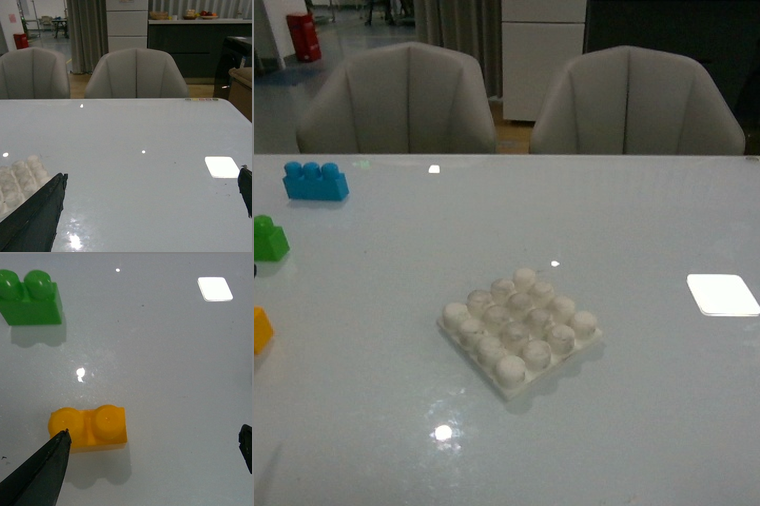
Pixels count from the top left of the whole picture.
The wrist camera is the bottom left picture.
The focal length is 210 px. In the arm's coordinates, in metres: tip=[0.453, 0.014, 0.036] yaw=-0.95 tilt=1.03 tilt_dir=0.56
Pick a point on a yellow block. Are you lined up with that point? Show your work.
Yellow block: at (88, 427)
Spot straight below the gripper: (123, 462)
Error right in the picture ≈ -0.033 m
Error up in the picture ≈ 0.019 m
Picture right, in the arm's axes = (cos(yaw), sin(yaw)) = (cos(-0.95), sin(-0.95)) = (0.582, -0.813)
Picture up, in the arm's axes = (-sin(yaw), cos(yaw)) = (0.813, 0.582)
Move = error right × picture right + error up × picture up = -0.033 × (0.582, -0.813) + 0.019 × (0.813, 0.582) = (-0.004, 0.038) m
Goal = tip + move = (0.453, 0.014) + (-0.004, 0.038) = (0.449, 0.052) m
Distance to move = √((-0.004)² + 0.038²) = 0.038 m
Lined up (within 0.02 m)? 0.038 ≥ 0.02, so no
